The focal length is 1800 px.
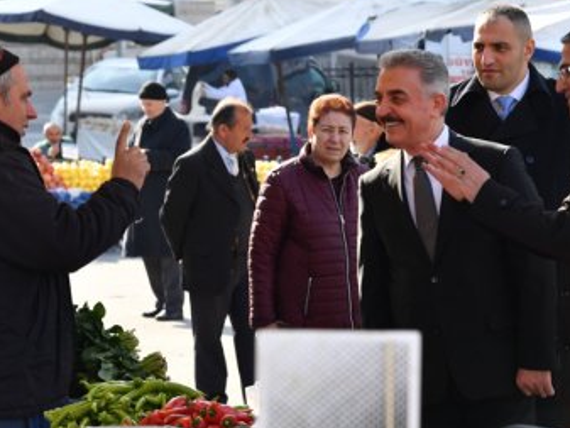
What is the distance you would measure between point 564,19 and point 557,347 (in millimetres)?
11231

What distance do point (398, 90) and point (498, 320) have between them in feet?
2.50

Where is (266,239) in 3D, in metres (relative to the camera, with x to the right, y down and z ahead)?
(-0.08, 0.11, 7.51)

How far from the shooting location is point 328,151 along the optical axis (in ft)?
25.0

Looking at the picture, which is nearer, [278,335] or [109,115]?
[278,335]

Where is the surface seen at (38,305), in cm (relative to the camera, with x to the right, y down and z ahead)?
(-68, 25, 494)

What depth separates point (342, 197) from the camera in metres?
7.68

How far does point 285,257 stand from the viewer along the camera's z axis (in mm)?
7573

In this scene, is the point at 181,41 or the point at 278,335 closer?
the point at 278,335

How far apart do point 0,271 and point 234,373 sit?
653cm

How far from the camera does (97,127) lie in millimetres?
24267

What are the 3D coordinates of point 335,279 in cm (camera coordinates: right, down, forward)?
(21, 28, 757)

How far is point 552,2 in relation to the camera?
1759 cm

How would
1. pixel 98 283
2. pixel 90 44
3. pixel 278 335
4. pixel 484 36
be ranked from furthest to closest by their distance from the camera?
pixel 90 44
pixel 98 283
pixel 484 36
pixel 278 335

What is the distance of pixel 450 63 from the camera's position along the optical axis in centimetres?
1508

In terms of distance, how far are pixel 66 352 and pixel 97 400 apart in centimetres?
186

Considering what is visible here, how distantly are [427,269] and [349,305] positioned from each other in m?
2.22

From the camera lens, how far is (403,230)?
5.43m

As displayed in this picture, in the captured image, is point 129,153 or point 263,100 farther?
point 263,100

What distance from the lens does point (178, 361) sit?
1159 cm

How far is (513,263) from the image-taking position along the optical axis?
5400 millimetres

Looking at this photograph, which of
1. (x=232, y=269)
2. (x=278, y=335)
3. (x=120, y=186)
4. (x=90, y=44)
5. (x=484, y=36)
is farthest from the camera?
(x=90, y=44)

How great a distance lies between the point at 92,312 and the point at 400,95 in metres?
3.24
